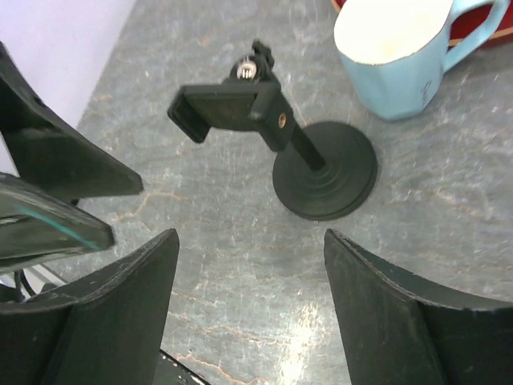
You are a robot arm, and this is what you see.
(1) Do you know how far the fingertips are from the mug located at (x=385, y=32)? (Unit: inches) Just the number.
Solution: 8
